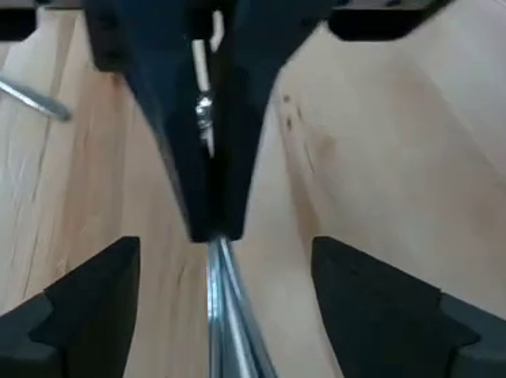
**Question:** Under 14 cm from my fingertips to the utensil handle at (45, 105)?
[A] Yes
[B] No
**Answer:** B

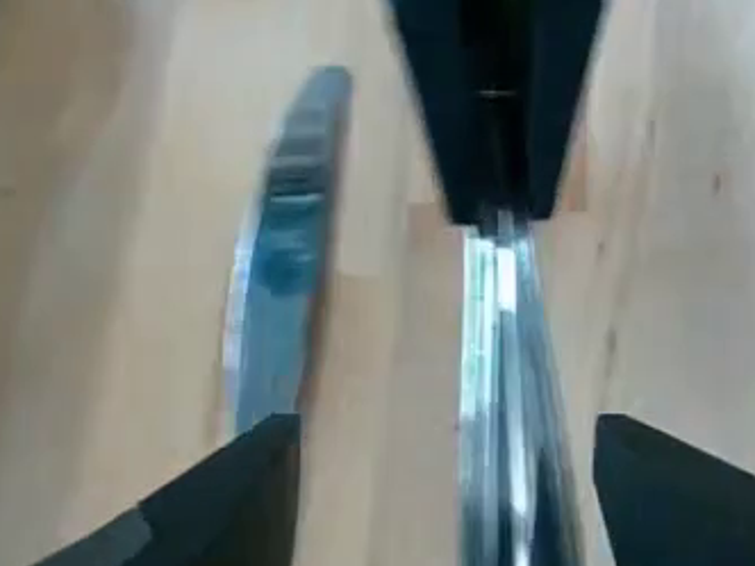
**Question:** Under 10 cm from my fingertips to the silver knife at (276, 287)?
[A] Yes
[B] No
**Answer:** A

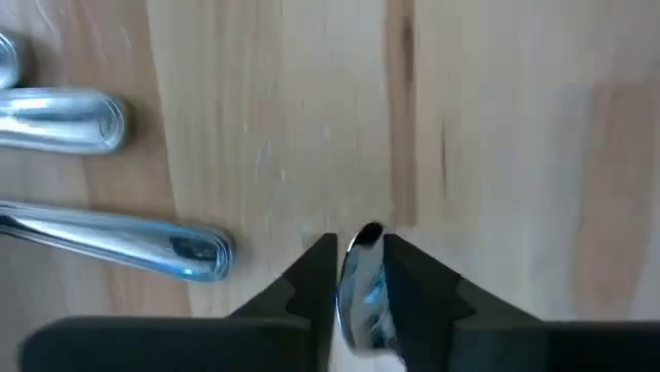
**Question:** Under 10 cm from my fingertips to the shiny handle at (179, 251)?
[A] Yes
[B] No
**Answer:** A

